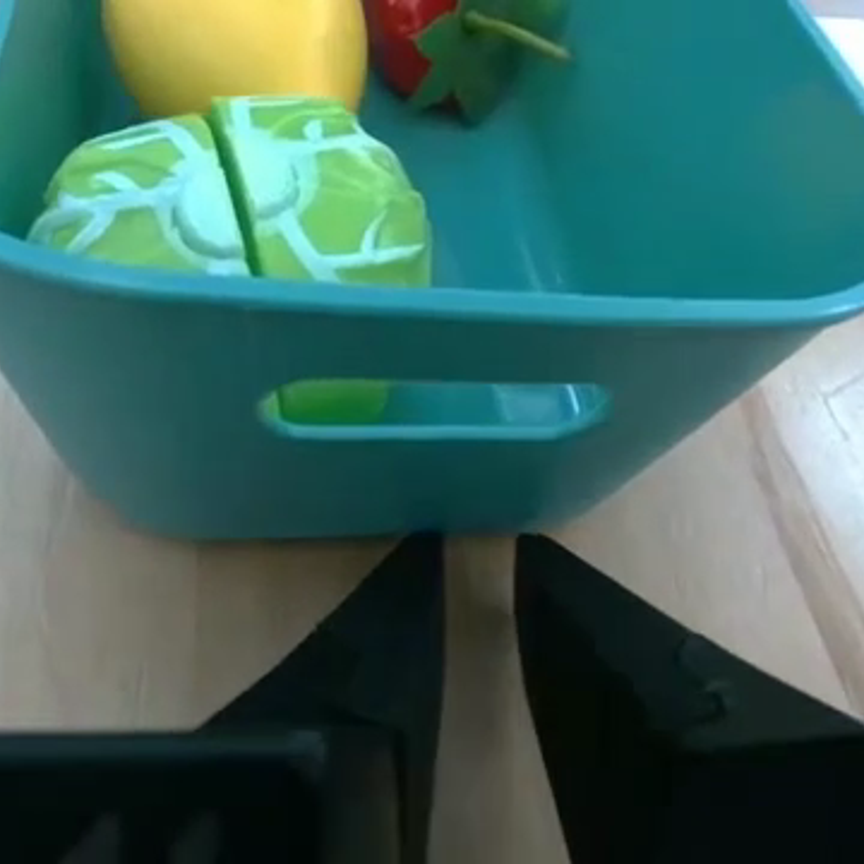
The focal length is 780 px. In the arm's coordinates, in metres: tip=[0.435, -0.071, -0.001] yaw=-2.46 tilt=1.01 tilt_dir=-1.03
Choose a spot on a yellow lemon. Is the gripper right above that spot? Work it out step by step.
Yellow lemon: pixel (202, 49)
Where the gripper would land: (481, 575)
Offset right in the picture: about -0.047 m
Offset up in the picture: about 0.056 m
Picture right, in the arm's axes = (cos(yaw), sin(yaw)) = (cos(-2.46), sin(-2.46)) = (-0.777, -0.630)
Picture up, in the arm's axes = (-sin(yaw), cos(yaw)) = (0.630, -0.777)
Move = offset right * picture right + offset up * picture up = -0.047 * (-0.777, -0.630) + 0.056 * (0.630, -0.777) = (0.072, -0.014) m
Goal = tip + move = (0.435, -0.071) + (0.072, -0.014) = (0.507, -0.085) m
Distance to move = sqrt(0.072^2 + (-0.014)^2) = 0.073 m
Lined up (within 0.02 m)? 0.073 >= 0.02, so no
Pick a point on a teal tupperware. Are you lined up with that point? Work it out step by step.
Teal tupperware: pixel (682, 207)
Where the gripper would land: (481, 575)
Offset right in the picture: about 0.025 m
Offset up in the picture: about 0.049 m
Picture right, in the arm's axes = (cos(yaw), sin(yaw)) = (cos(-2.46), sin(-2.46)) = (-0.777, -0.630)
Picture up, in the arm's axes = (-sin(yaw), cos(yaw)) = (0.630, -0.777)
Move = offset right * picture right + offset up * picture up = 0.025 * (-0.777, -0.630) + 0.049 * (0.630, -0.777) = (0.011, -0.054) m
Goal = tip + move = (0.435, -0.071) + (0.011, -0.054) = (0.446, -0.125) m
Distance to move = sqrt(0.011^2 + (-0.054)^2) = 0.055 m
Lined up (within 0.02 m)? 0.055 >= 0.02, so no
